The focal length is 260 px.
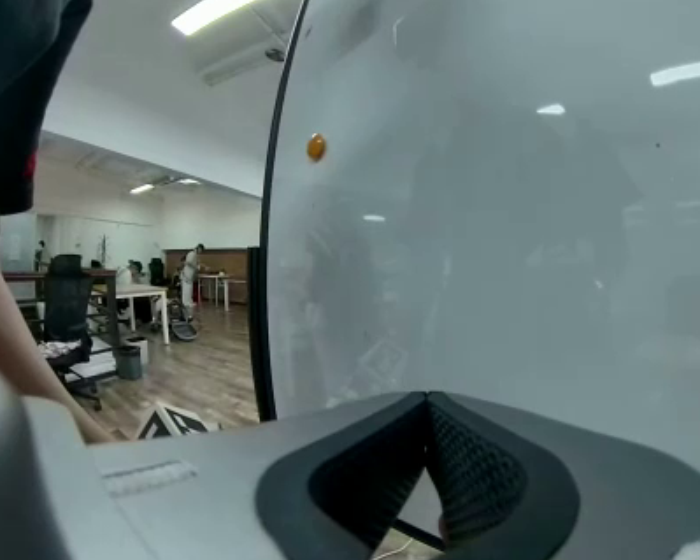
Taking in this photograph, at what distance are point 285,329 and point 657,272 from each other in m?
0.406

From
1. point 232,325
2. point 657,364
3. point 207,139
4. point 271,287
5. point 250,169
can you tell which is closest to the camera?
point 657,364

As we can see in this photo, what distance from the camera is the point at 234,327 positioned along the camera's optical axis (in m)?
4.565

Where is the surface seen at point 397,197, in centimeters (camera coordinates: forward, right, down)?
(23.6, 4.2, -7.6)

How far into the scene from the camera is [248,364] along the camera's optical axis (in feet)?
10.256

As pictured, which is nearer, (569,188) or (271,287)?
(569,188)

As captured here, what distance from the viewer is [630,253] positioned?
104 mm

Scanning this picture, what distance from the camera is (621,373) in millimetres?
110

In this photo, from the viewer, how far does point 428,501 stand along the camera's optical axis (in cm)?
22.3

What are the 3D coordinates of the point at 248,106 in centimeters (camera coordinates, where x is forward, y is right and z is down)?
(346.0, -159.4, -242.6)

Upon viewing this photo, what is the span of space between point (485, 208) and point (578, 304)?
0.098 meters

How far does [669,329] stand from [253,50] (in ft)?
12.128

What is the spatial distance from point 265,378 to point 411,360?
11.29 inches

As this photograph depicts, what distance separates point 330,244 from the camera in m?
0.305

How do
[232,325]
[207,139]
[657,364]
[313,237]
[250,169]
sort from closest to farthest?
[657,364], [313,237], [207,139], [250,169], [232,325]

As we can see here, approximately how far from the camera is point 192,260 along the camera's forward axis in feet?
15.119

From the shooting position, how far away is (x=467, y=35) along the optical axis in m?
0.172

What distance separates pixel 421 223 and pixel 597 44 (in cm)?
20.9

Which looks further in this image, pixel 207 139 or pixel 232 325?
pixel 232 325

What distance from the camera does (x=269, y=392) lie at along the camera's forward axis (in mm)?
429

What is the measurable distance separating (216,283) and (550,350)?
5.695 metres

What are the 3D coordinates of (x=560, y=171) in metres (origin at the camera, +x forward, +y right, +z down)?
(0.133, 0.139, -0.075)

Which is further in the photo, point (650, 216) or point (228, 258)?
point (228, 258)
